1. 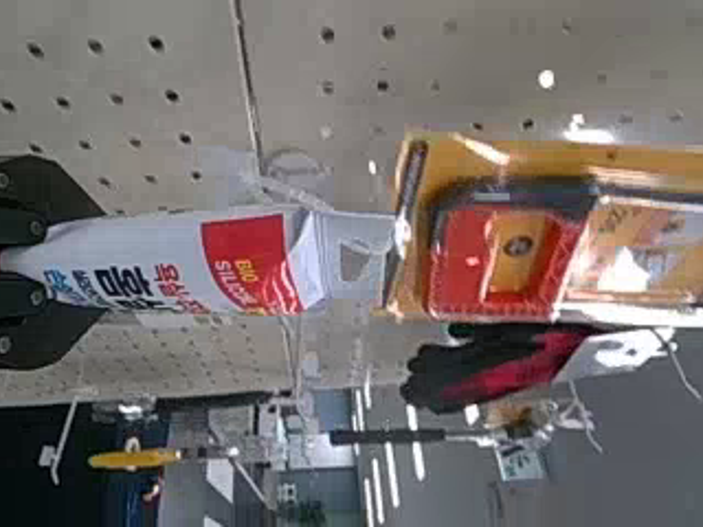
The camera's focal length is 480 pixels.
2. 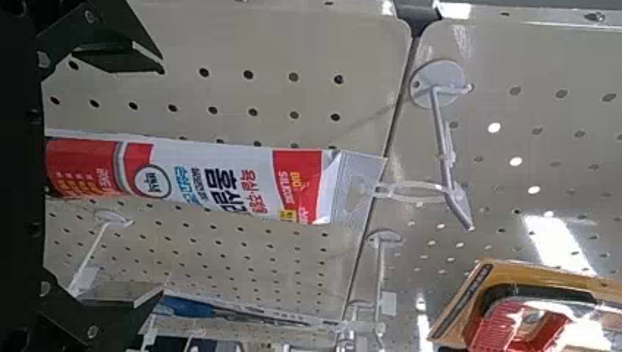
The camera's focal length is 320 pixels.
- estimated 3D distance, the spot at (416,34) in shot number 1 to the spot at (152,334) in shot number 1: 14.4 in
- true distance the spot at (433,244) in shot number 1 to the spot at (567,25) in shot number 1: 4.9 in
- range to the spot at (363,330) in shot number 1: 19.3 in
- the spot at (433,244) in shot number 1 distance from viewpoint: 9.1 in
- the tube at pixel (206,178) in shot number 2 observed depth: 5.1 in
